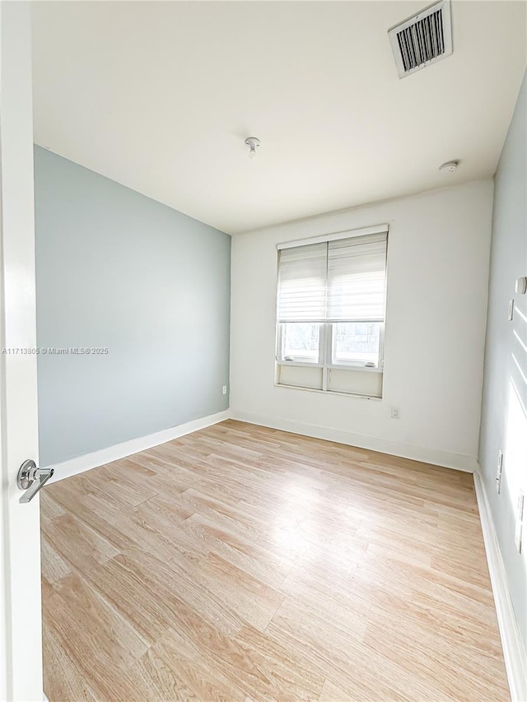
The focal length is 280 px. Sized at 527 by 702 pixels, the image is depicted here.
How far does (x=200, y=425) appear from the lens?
3670 mm

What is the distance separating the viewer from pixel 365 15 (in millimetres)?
1224

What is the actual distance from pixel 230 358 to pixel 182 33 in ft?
10.7

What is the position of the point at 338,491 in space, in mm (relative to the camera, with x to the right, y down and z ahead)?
(594, 1122, 2221)

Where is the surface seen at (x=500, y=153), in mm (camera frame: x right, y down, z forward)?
(1790, -1495, 2107)

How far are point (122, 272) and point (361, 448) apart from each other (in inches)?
123

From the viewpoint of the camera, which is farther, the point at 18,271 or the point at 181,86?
the point at 181,86

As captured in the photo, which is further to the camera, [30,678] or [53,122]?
[53,122]

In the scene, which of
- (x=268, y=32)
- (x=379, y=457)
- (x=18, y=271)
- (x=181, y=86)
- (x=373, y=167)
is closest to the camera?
(x=18, y=271)

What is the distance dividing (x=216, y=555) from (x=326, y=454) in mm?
1643

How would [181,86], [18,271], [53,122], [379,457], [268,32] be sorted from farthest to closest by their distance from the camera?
1. [379,457]
2. [53,122]
3. [181,86]
4. [268,32]
5. [18,271]

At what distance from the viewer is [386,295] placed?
2980 millimetres

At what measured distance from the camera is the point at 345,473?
252 cm

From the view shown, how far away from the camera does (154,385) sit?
310 centimetres

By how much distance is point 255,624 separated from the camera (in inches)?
46.9

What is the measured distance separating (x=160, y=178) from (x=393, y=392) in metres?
3.10

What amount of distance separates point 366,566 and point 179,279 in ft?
10.2

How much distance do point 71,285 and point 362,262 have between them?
114 inches

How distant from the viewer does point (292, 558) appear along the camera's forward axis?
5.09 ft

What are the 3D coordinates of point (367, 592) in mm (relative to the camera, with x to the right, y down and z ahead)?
(506, 1171, 1353)

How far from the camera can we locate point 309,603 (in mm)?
1290

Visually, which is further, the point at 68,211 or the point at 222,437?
the point at 222,437

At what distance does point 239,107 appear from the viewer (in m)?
1.72
